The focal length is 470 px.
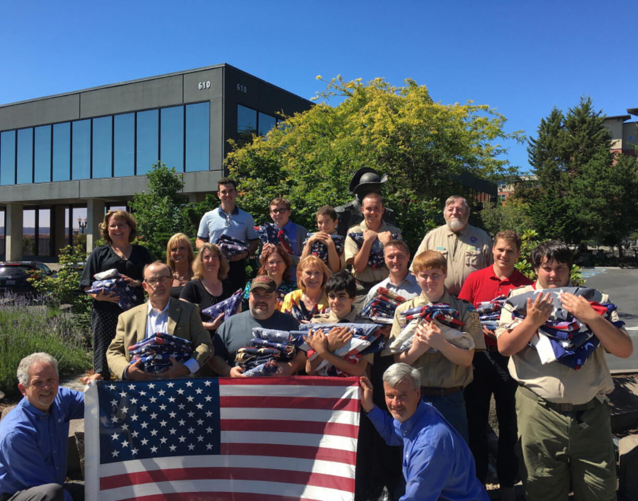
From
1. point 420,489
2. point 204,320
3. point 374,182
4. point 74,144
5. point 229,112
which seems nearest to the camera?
point 420,489

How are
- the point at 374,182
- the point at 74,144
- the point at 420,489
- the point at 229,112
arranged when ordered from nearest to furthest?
the point at 420,489
the point at 374,182
the point at 229,112
the point at 74,144

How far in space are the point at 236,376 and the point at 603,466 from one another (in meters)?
2.67

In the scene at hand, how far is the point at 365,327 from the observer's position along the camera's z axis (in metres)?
3.64

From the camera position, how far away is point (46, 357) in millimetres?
3586

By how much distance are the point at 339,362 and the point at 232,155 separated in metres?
22.4

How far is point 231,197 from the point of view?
629cm

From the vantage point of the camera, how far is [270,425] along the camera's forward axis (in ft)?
11.7

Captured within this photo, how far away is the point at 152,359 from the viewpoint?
12.2 ft

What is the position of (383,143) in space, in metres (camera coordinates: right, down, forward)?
(2.76, -4.57, 20.22)

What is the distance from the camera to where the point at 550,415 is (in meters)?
3.35

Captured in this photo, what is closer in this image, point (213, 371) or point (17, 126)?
point (213, 371)

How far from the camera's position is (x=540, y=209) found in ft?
132

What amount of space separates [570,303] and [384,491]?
7.43 ft

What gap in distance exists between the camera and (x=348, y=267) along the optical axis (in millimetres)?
5480

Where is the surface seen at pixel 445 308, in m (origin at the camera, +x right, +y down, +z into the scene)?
(0.93, 0.43, 3.50)

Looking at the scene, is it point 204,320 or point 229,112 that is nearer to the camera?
point 204,320

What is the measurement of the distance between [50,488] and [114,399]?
723 millimetres

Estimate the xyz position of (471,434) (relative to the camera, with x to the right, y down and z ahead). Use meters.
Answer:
(1.37, 1.66, 4.27)

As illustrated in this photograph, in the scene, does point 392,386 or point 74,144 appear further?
point 74,144

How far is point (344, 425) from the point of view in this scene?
11.3ft

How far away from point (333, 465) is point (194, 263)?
2.49 metres

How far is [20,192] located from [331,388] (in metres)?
39.0
